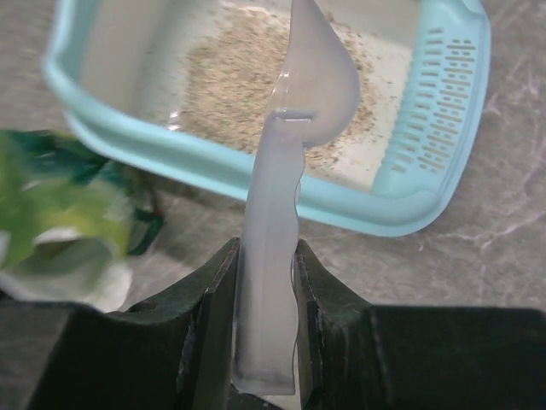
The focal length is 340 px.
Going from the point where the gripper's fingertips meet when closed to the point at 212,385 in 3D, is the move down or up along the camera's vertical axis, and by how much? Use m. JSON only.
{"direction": "down", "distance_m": 0.026}

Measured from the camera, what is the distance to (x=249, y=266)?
13.3 centimetres

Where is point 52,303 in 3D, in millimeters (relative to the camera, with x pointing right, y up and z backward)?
(-24, -10, -35)

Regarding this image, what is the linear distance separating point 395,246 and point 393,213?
12.8cm

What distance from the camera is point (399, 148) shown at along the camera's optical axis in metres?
0.382

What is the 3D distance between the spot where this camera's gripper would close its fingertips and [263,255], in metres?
0.015

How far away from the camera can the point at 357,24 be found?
0.485 metres

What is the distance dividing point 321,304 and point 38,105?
567mm

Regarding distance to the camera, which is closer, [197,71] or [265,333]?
[265,333]

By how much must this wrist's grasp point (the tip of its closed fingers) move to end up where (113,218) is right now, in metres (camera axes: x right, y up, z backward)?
(-0.154, 0.004, -0.173)

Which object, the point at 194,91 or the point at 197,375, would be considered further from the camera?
the point at 194,91

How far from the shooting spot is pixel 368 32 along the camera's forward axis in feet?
1.597

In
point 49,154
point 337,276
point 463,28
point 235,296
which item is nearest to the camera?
point 235,296

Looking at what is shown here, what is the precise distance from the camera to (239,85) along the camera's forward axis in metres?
0.471

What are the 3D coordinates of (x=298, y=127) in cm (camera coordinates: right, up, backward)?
(0.9, 3.7, -16.3)

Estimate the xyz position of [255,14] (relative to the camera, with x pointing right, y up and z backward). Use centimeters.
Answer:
(-3.5, 27.7, -49.1)

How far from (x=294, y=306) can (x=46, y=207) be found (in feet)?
0.888

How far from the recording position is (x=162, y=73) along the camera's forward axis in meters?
0.481

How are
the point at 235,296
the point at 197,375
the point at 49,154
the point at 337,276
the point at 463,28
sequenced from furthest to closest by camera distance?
the point at 337,276 > the point at 463,28 > the point at 49,154 > the point at 235,296 > the point at 197,375

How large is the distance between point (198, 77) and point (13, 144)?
0.242 m

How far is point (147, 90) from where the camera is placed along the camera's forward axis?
47.9cm

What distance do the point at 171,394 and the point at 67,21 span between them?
38.4 centimetres

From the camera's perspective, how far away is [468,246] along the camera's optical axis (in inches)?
18.45

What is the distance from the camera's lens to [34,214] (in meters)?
0.281

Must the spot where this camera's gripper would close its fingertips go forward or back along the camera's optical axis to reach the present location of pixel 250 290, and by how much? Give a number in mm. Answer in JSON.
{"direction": "back", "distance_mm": 21}

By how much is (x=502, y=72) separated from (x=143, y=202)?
0.541m

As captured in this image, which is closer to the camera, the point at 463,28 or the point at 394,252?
the point at 463,28
